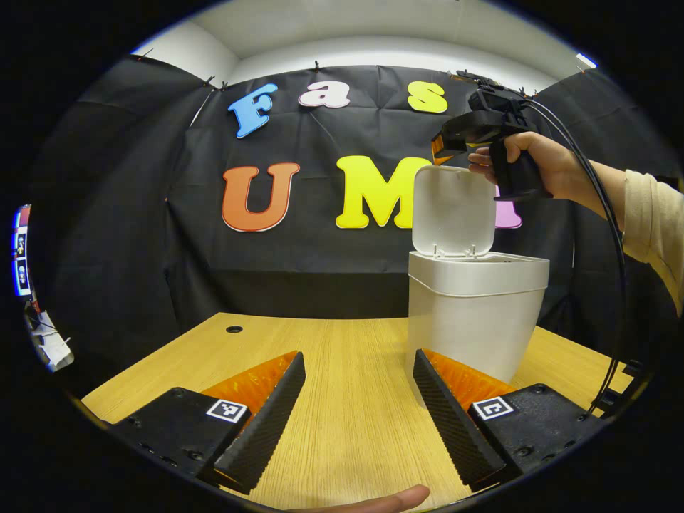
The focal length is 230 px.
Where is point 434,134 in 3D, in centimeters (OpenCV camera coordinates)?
(33.6, -53.1, 69.7)

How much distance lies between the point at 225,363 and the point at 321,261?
0.44 meters

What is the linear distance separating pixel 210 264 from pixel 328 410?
64.4 cm

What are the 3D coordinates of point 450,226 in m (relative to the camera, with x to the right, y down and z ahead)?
(0.197, -0.064, 0.379)

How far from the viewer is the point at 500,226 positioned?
660mm

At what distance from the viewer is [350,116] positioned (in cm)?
71.8

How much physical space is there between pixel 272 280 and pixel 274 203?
0.28m

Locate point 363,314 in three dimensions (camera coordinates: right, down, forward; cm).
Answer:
(6.6, 21.1, 70.6)

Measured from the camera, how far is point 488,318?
217 millimetres

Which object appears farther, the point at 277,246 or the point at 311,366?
the point at 277,246

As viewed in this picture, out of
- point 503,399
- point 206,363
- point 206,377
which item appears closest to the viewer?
point 503,399

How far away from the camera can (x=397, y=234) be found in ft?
2.36

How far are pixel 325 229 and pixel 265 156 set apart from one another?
0.38 metres

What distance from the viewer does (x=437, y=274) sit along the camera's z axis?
0.793ft

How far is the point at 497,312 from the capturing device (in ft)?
0.70

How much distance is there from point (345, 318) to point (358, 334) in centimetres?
14.1

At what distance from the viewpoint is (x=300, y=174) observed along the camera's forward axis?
71.6cm

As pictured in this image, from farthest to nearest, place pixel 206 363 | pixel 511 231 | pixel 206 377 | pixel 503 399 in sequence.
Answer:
1. pixel 511 231
2. pixel 206 363
3. pixel 206 377
4. pixel 503 399

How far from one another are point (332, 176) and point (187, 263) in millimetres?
632

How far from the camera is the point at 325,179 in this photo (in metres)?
0.72

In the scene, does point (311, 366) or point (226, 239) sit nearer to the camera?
point (311, 366)

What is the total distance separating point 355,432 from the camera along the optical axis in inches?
8.77

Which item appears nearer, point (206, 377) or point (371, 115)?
point (206, 377)
